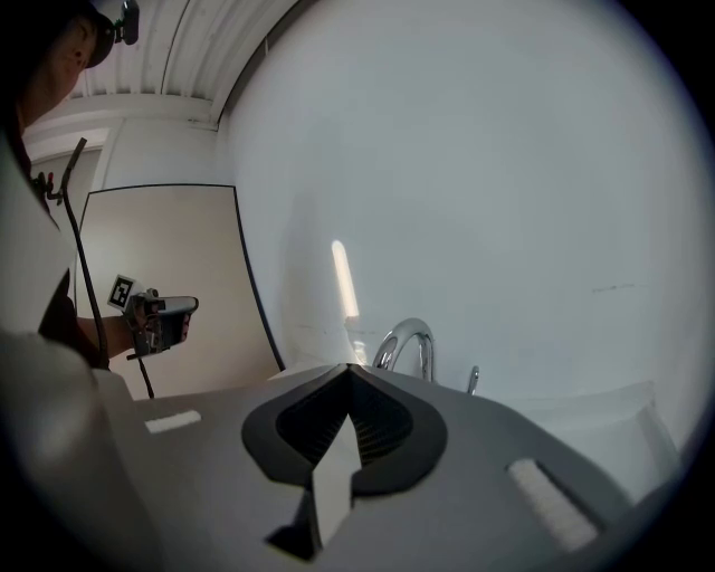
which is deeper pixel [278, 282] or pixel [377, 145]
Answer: Pixel [278, 282] is further.
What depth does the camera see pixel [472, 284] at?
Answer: Around 25.4 cm.
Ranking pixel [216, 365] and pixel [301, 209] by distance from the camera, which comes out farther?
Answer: Pixel [216, 365] sits farther back.
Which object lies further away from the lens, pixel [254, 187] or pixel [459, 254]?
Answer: The farther one is pixel [254, 187].
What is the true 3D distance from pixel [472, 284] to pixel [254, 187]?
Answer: About 94.1 cm.
